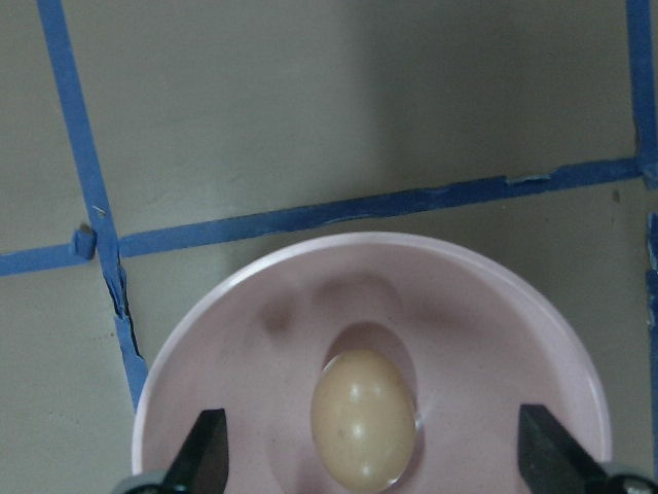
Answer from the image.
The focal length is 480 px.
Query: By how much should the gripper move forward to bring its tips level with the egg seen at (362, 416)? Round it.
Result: ~2 centimetres.
